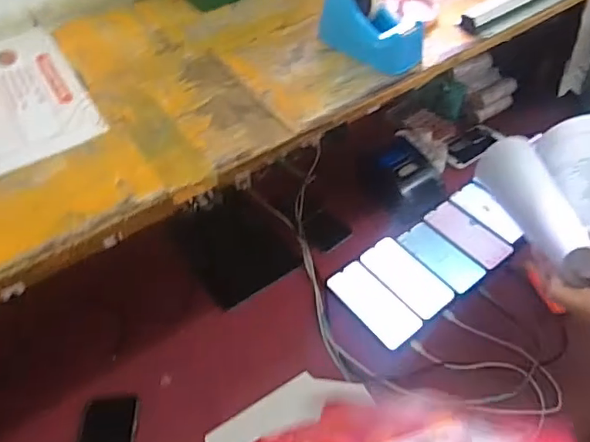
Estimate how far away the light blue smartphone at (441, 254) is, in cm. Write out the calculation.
Edge pixels: (409, 229), (475, 285)
True size across the view: about 15.2 cm
Size in the image = sqrt((475 - 409)^2 + (285 - 229)^2) = 87 px
Focal length: about 520 px
Depth = focal length * true size / size in the image = 520 * 15.2 / 87 = 90.9 cm
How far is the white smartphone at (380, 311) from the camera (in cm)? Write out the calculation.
Edge pixels: (340, 270), (409, 339)
True size across the view: about 16.2 cm
Size in the image = sqrt((409 - 340)^2 + (339 - 270)^2) = 98 px
Depth = focal length * true size / size in the image = 520 * 16.2 / 98 = 86.0 cm
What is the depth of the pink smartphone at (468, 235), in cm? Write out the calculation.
Edge pixels: (434, 209), (503, 261)
True size across the view: about 15.9 cm
Size in the image = sqrt((503 - 434)^2 + (261 - 209)^2) = 86 px
Depth = focal length * true size / size in the image = 520 * 15.9 / 86 = 96.1 cm
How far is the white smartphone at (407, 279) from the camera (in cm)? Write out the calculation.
Edge pixels: (371, 247), (442, 309)
True size across the view: about 16.2 cm
Size in the image = sqrt((442 - 371)^2 + (309 - 247)^2) = 94 px
Depth = focal length * true size / size in the image = 520 * 16.2 / 94 = 89.6 cm
